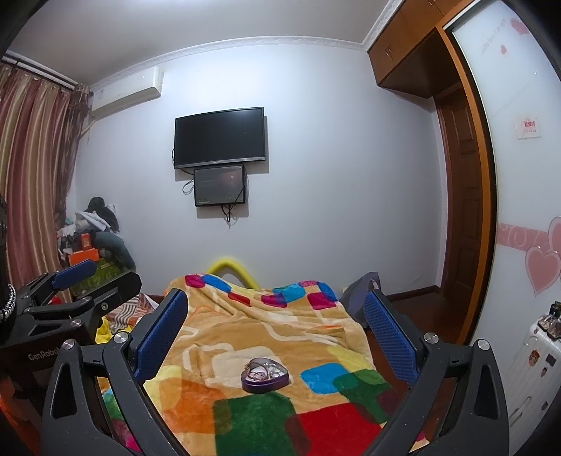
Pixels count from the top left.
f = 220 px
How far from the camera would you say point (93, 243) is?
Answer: 129 centimetres
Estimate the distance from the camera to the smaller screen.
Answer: 155 centimetres
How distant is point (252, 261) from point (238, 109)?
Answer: 121 centimetres
